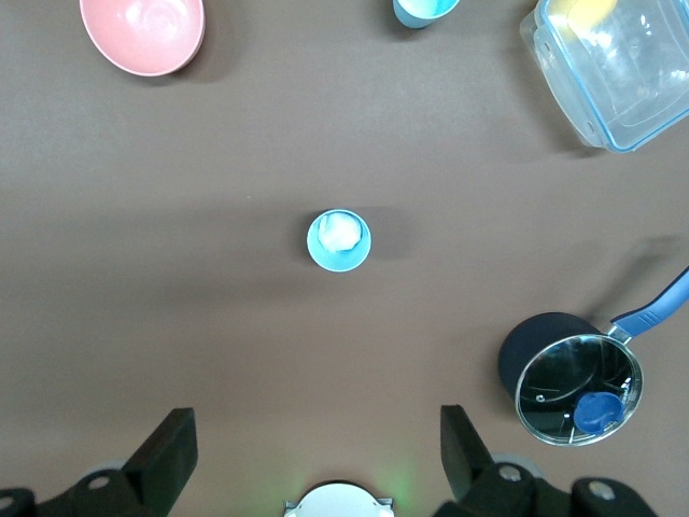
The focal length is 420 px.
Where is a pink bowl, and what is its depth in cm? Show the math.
Location: (149, 38)
Endpoints: (90, 38), (201, 38)
Size in the image = 201 - 90 = 111 px
True size ~ 12.0 cm
Depth = focal length * true size / size in the image = 420 * 12.0 / 111 = 45.4 cm
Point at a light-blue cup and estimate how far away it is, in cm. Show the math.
Location: (342, 261)
Endpoints: (307, 240), (370, 240)
Size in the image = 370 - 307 = 63 px
True size ~ 8.3 cm
Depth = focal length * true size / size in the image = 420 * 8.3 / 63 = 55.3 cm
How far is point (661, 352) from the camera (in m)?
0.628
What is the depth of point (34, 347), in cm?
62.1
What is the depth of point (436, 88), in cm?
52.8
